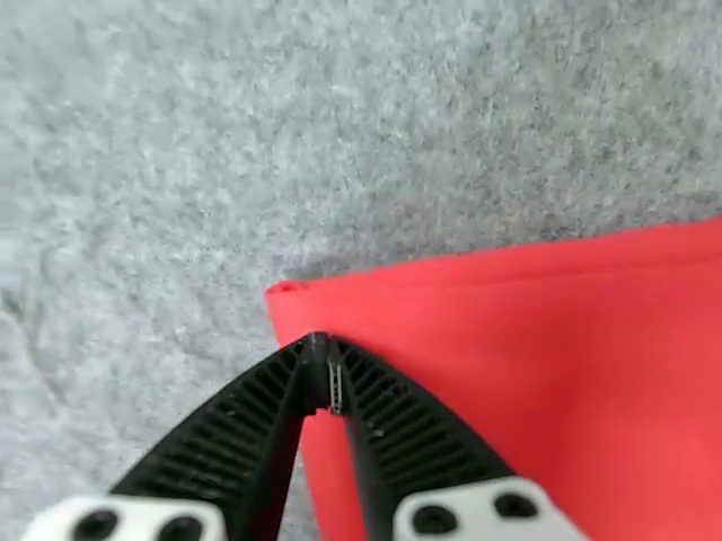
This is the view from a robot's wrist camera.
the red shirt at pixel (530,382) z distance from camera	13.5cm
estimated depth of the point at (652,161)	13.7cm
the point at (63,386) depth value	14.3cm
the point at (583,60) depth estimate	13.0cm
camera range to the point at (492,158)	13.6cm
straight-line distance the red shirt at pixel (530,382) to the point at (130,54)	12.9cm
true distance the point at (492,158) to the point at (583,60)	3.2cm
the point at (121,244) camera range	13.4cm
